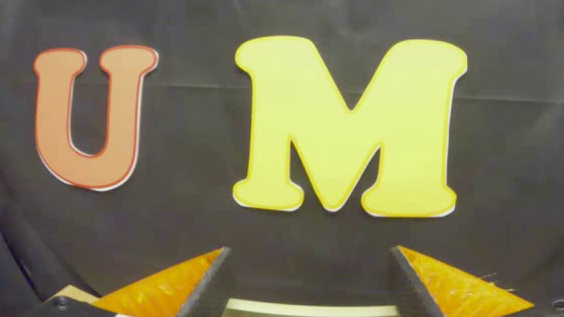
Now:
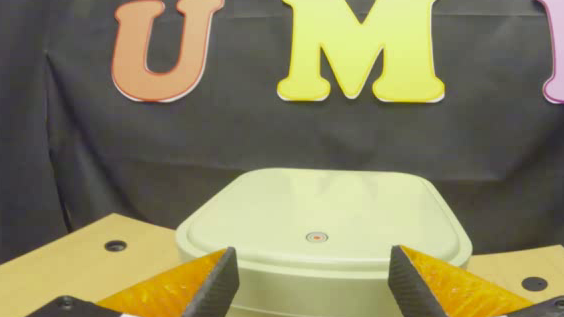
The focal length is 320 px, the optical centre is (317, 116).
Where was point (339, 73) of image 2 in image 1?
[316, 178]
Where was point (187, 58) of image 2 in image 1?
[116, 138]
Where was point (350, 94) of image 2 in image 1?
[330, 206]
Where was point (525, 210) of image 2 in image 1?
hidden
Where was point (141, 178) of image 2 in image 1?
[89, 264]
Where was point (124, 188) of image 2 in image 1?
[71, 265]
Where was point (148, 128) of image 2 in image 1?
[82, 215]
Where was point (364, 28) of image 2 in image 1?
[355, 116]
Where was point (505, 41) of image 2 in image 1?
[542, 139]
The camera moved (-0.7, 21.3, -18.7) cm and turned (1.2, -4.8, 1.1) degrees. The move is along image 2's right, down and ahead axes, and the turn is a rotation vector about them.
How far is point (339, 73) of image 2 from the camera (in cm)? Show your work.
Match in image 1: (316, 178)
Lens distortion: too large to triangulate
Depth ≈ 65.2 cm
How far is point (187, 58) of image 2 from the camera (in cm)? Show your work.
Match in image 1: (116, 138)
Lens distortion: too large to triangulate
Depth ≈ 68.8 cm
